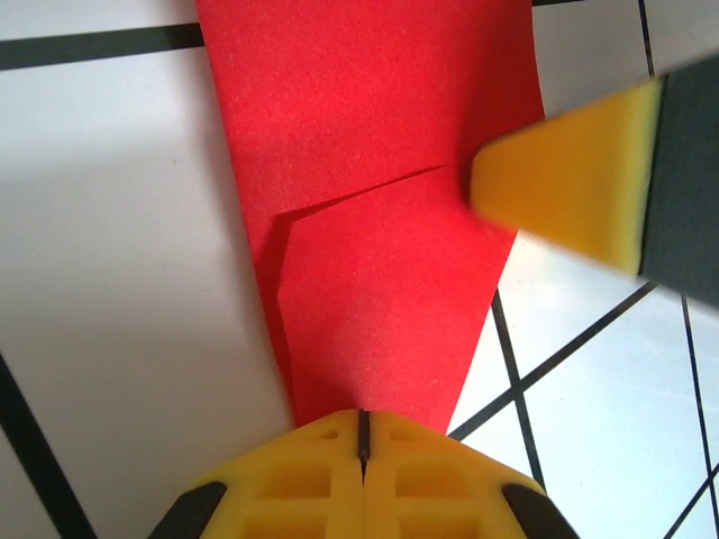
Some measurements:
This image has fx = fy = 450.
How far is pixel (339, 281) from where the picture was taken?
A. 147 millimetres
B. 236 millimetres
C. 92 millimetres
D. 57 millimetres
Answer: C. 92 millimetres
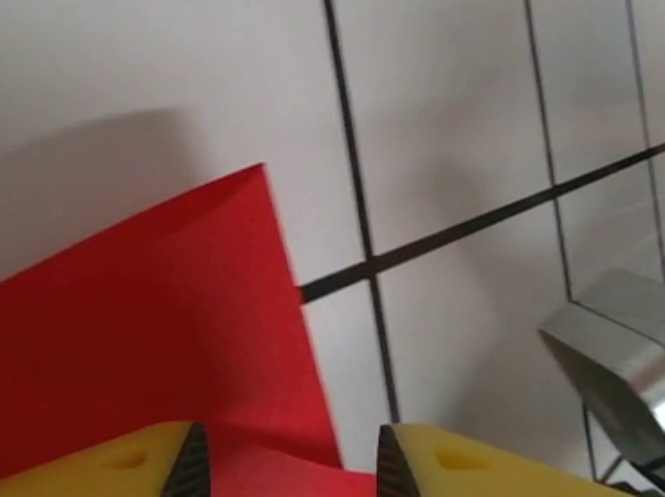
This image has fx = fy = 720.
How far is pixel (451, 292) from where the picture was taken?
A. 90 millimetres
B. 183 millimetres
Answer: B. 183 millimetres
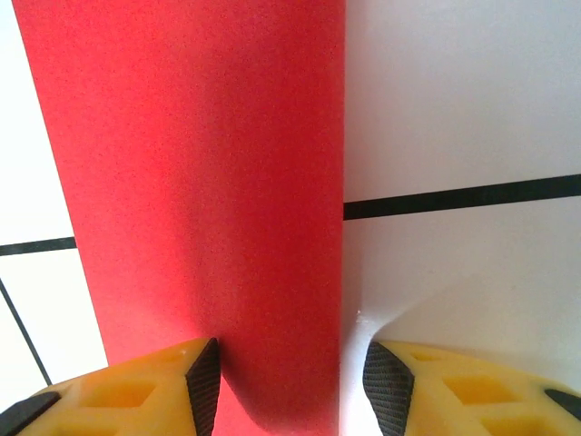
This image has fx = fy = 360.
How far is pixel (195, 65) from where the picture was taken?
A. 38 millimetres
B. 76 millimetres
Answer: B. 76 millimetres
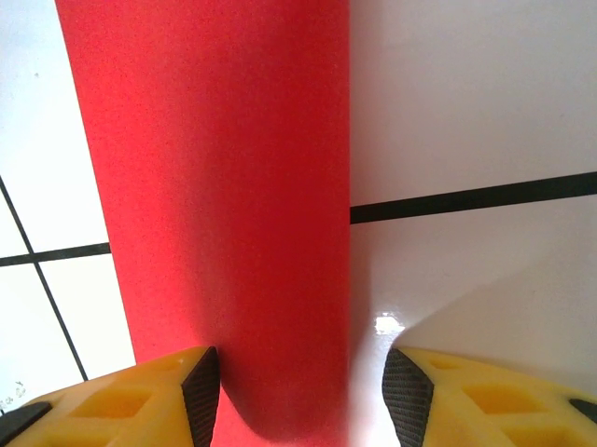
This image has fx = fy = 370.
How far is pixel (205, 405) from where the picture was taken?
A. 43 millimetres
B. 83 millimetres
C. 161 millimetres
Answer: B. 83 millimetres
